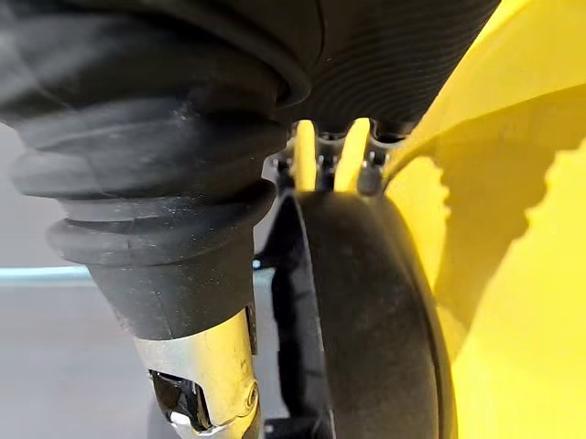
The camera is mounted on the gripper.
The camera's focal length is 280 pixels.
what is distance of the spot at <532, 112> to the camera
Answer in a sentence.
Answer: The distance from the camera to the spot at <532, 112> is 0.109 metres.
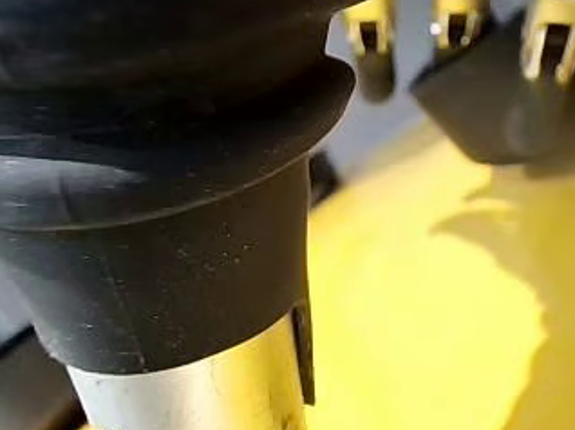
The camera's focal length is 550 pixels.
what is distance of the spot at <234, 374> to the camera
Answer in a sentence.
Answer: The distance from the camera to the spot at <234, 374> is 0.076 metres.
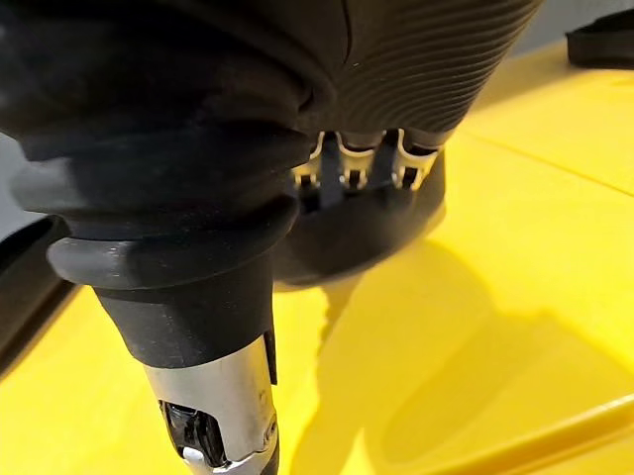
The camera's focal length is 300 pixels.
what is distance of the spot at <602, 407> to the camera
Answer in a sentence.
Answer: The distance from the camera to the spot at <602, 407> is 0.104 metres.
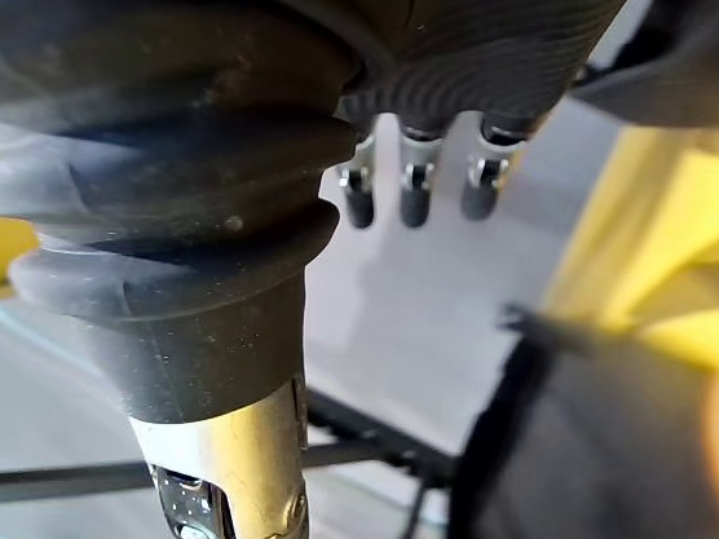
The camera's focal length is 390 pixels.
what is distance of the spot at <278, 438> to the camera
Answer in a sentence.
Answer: The distance from the camera to the spot at <278, 438> is 0.080 metres.
